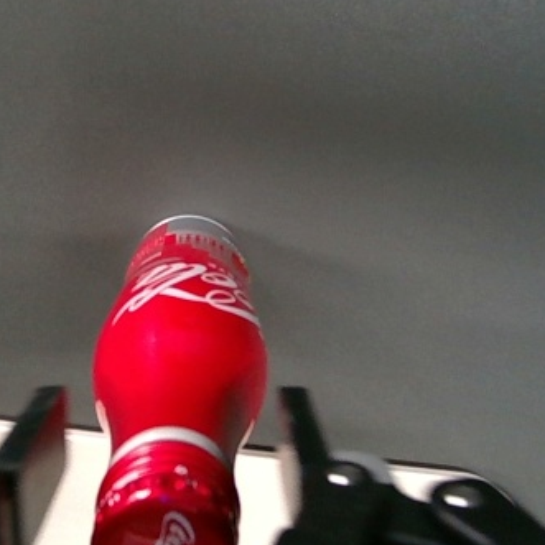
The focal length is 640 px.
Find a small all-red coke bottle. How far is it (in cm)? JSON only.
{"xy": [180, 358], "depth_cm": 15.1}
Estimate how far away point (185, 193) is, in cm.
27.7
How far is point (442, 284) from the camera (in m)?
0.287
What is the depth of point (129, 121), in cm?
27.1
